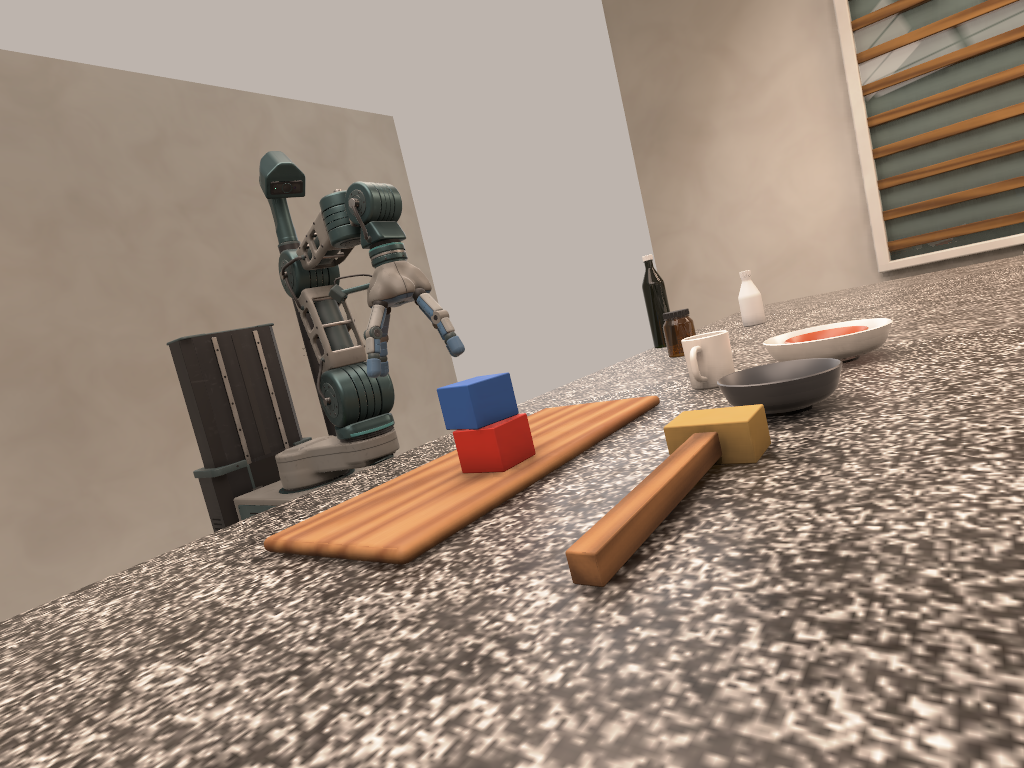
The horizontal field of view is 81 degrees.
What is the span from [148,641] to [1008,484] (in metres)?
0.678

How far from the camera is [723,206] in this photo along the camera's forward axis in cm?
360.3

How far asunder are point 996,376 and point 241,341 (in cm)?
134.7

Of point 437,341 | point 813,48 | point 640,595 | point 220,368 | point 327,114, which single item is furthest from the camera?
point 437,341

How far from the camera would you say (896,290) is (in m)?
2.006

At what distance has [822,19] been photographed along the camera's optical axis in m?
3.107

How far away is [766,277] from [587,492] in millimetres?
3341

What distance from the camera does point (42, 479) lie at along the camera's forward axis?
126.89 inches

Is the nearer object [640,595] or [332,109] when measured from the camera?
[640,595]

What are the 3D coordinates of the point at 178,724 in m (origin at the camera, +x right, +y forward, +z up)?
(-0.203, 0.362, -0.207)

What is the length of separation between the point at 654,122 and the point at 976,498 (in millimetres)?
3788

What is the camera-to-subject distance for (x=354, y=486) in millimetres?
922

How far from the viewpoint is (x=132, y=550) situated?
351.1 centimetres

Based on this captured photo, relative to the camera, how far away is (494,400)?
2.434 ft

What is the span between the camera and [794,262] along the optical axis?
3.439m

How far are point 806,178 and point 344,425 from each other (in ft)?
10.419

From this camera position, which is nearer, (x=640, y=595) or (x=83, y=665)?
(x=640, y=595)

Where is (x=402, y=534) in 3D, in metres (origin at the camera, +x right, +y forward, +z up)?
(-0.105, 0.570, -0.144)

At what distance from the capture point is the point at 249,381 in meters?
1.345

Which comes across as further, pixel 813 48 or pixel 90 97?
pixel 90 97

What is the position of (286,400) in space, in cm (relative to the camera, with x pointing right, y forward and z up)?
(-53.5, 141.3, -3.9)

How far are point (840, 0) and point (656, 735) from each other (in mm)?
3776

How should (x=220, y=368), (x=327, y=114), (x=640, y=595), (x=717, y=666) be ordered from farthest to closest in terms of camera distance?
(x=327, y=114) → (x=220, y=368) → (x=640, y=595) → (x=717, y=666)
